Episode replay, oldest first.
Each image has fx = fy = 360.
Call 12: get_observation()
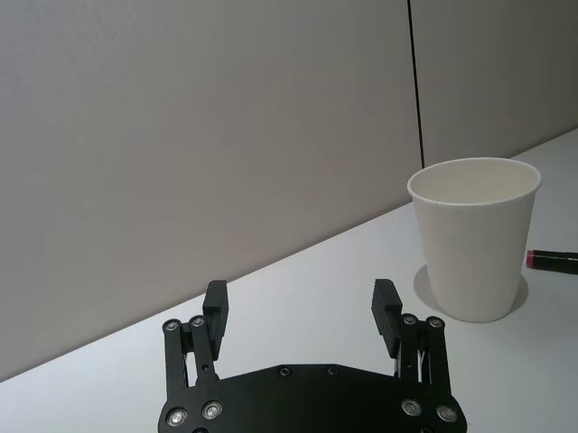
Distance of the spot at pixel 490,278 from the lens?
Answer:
0.26 m
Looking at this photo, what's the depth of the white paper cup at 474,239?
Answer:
0.24 m
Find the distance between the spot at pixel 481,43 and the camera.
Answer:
0.47 m
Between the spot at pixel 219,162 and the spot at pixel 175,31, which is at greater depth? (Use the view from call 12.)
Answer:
the spot at pixel 219,162
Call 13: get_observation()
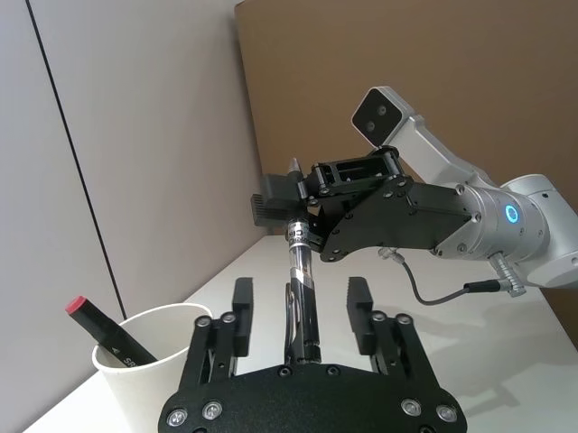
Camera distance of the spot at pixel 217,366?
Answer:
0.14 m
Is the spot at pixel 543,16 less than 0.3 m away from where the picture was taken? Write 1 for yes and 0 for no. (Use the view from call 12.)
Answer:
0
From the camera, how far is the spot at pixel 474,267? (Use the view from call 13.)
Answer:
0.56 m
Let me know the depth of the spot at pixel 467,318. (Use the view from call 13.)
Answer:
0.43 m
